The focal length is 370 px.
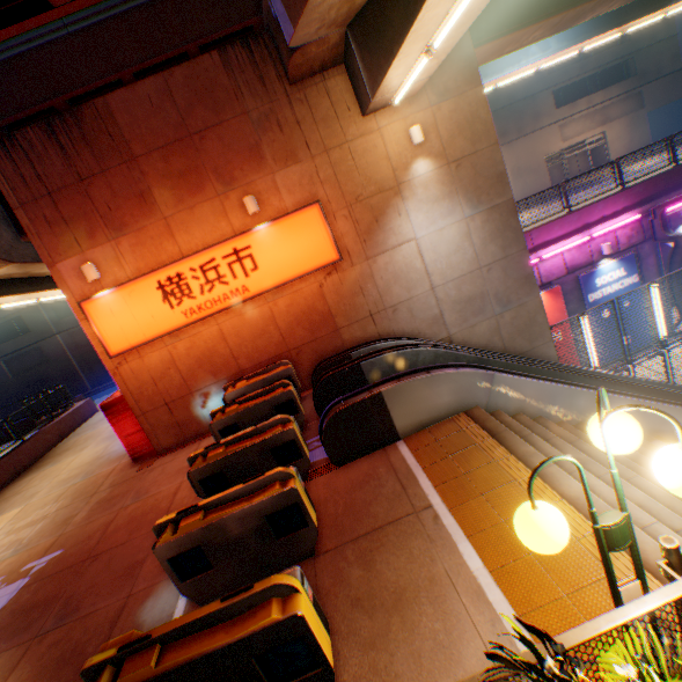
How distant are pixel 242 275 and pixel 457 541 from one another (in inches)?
309

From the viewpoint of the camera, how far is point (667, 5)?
1870 cm

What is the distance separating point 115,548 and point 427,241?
1015 centimetres

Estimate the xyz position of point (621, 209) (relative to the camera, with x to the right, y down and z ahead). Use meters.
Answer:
(11.59, -5.48, 15.65)

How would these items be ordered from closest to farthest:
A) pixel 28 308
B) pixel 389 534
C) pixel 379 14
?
pixel 389 534 < pixel 379 14 < pixel 28 308

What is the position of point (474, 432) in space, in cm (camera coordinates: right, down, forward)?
(215, 147, 608)

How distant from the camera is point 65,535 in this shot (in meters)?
8.23

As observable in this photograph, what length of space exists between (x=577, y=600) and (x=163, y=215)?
1049cm

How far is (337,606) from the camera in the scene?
416cm

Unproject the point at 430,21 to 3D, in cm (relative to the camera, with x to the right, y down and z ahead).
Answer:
(141, -509, 588)

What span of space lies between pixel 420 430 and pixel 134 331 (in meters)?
7.72

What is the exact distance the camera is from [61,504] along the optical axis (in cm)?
1003

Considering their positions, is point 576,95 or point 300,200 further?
point 576,95

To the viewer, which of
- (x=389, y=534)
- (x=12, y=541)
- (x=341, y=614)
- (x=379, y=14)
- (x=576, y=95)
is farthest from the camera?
(x=576, y=95)

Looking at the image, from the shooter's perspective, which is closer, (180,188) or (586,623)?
(586,623)

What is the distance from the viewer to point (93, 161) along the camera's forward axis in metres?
8.85

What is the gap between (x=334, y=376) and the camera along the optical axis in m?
8.34

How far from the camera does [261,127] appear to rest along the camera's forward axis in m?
9.24

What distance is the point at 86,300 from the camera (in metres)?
9.32

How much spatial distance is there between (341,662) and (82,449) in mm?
15014

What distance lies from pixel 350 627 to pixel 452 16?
869 cm

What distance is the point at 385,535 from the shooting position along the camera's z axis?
483 centimetres

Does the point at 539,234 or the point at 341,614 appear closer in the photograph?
the point at 341,614
